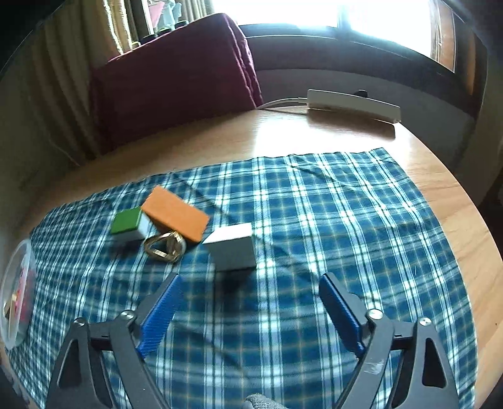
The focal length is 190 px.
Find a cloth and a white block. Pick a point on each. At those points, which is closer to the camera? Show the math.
Cloth: at (346, 220), depth ≈ 15.7 cm
White block: at (233, 247), depth ≈ 11.9 cm
Comparison: 11.9 < 15.7
Answer: white block
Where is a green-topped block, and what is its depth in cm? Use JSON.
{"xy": [129, 223], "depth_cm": 16.4}
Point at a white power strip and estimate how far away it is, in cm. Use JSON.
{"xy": [354, 105], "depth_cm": 27.0}
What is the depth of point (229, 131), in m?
0.293
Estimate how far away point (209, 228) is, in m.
0.172
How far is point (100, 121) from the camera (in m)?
0.364
